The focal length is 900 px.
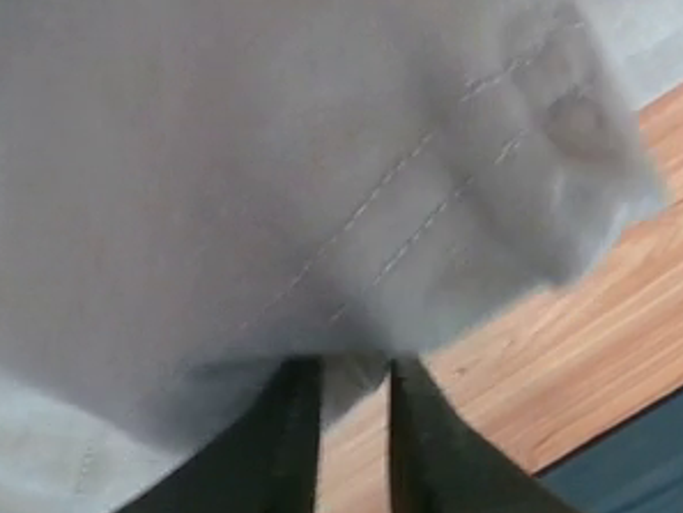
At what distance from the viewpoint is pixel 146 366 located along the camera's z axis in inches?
6.44

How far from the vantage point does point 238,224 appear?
0.148m

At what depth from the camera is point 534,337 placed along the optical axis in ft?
0.785

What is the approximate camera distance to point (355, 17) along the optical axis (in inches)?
5.24

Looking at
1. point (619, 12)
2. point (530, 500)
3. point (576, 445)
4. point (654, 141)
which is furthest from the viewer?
point (576, 445)

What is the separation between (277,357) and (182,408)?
23 millimetres

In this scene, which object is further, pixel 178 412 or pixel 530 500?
pixel 178 412

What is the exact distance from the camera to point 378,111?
14.1cm

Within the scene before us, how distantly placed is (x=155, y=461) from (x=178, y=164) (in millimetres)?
78

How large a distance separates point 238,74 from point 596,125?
63 millimetres

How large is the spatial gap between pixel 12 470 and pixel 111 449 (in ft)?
0.077

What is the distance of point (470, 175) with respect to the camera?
5.80 inches

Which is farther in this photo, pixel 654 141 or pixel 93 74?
pixel 654 141

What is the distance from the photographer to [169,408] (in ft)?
0.555

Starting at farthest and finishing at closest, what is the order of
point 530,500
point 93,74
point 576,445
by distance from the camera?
1. point 576,445
2. point 93,74
3. point 530,500

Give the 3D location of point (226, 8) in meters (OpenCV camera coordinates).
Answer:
(-0.016, -0.036, 0.128)

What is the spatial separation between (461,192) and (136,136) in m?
0.053

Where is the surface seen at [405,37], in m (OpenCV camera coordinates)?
(0.010, -0.033, 0.135)

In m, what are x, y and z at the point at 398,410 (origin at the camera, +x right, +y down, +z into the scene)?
(0.008, 0.020, 0.118)

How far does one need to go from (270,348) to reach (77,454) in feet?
0.203

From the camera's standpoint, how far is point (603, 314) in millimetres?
241

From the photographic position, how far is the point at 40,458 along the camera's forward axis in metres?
0.193

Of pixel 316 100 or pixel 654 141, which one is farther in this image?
pixel 654 141
